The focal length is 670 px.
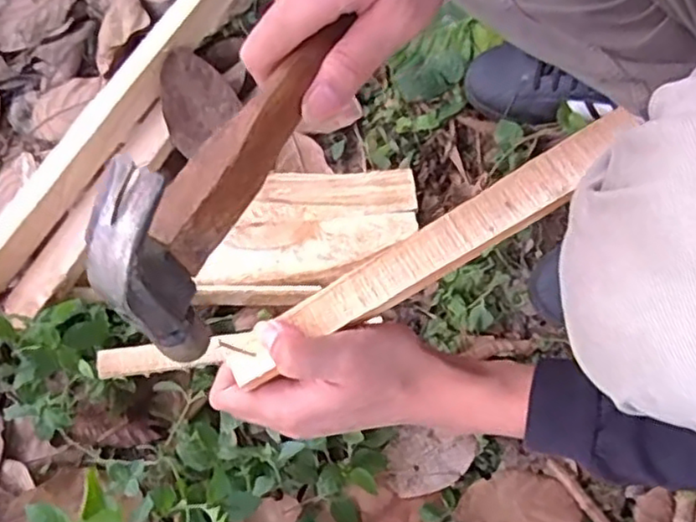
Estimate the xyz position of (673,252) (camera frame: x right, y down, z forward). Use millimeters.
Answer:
(89, -2, 183)

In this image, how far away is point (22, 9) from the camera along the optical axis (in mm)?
800

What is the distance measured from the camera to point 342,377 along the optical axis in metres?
0.347

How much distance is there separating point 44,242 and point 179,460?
0.797 ft

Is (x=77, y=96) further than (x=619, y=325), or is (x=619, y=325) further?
(x=77, y=96)

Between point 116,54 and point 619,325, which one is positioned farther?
point 116,54

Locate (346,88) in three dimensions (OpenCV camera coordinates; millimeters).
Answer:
(-1, -78, 303)

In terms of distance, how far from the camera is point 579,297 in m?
0.233

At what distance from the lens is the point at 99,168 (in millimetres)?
656

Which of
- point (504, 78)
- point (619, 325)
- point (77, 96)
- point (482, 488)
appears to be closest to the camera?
point (619, 325)

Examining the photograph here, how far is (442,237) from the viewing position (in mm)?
364

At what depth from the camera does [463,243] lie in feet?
1.183

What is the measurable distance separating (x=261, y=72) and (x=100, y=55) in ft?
1.837

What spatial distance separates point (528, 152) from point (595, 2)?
0.560 ft

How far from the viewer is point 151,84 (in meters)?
0.676

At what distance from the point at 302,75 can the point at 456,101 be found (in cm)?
41.2

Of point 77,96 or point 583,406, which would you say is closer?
point 583,406

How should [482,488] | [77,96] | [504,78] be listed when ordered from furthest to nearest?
[77,96], [504,78], [482,488]

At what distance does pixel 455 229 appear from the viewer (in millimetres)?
364

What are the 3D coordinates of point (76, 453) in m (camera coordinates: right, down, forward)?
(-0.239, 0.170, 0.589)

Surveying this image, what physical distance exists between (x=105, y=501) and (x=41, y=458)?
0.080 metres

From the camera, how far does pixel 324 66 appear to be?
297mm

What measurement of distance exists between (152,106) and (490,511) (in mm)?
500
